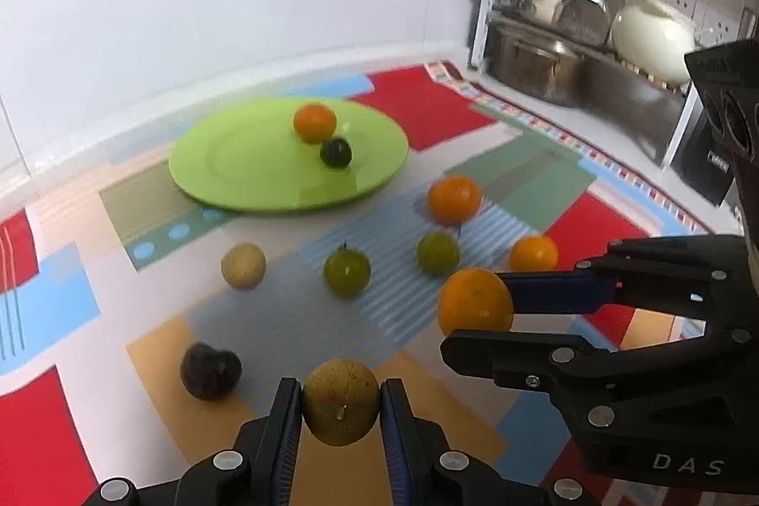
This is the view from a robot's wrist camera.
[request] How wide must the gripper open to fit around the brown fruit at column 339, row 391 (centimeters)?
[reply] 2.3 cm.
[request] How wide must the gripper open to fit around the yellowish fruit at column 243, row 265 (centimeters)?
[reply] 2.7 cm.
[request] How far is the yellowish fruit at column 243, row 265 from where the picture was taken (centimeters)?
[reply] 21.9 cm.
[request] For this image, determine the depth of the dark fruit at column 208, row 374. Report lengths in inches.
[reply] 6.7 in.
